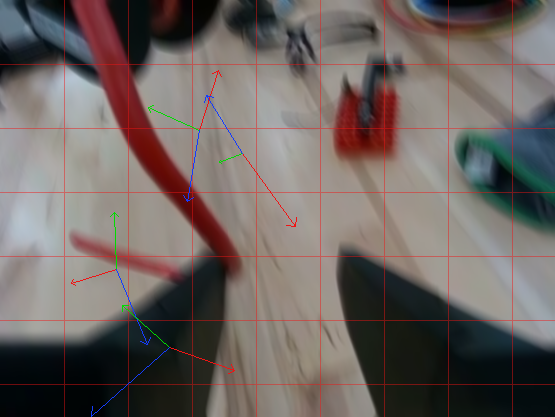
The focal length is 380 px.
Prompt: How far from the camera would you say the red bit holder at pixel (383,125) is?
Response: 29.7 cm, roughly.

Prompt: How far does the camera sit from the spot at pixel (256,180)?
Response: Looks like 30.6 cm.

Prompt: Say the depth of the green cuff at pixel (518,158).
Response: Somewhere near 23.5 cm.

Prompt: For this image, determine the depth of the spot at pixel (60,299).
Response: Maybe 26.8 cm.

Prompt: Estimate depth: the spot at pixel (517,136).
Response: It's roughly 25.8 cm from the lens.

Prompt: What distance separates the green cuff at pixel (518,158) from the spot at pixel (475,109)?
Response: It's about 9.0 cm.

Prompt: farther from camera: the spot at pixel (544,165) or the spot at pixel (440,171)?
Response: Farther: the spot at pixel (440,171)

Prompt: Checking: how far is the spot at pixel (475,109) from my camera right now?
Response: Maybe 30.9 cm.

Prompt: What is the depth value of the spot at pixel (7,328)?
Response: I'd estimate 26.0 cm.

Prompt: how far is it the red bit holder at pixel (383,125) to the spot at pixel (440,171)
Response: Somewhere around 5.5 cm.

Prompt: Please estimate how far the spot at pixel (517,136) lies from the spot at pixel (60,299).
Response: Around 34.0 cm, point to point.

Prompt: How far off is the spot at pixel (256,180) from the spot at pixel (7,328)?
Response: 21.8 cm

